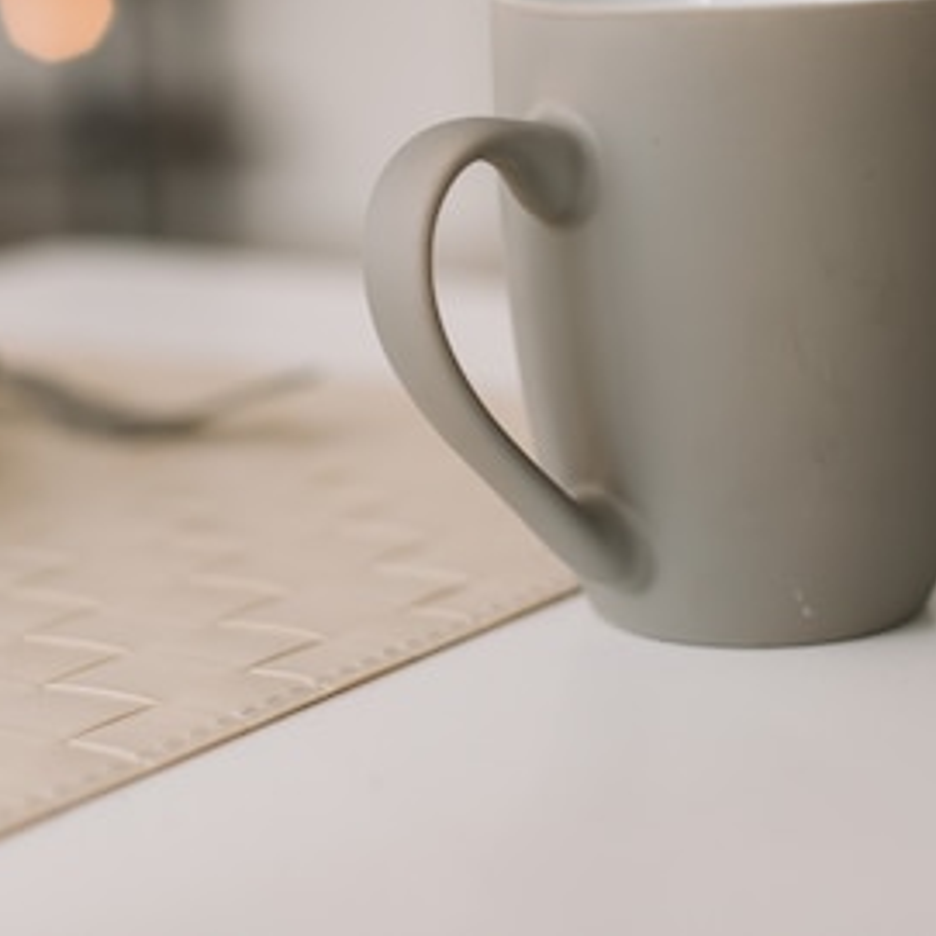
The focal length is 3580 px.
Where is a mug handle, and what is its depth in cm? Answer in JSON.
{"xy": [423, 326], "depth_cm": 56.4}
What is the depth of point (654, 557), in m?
0.579
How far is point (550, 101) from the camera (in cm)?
57.3
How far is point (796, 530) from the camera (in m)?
0.574
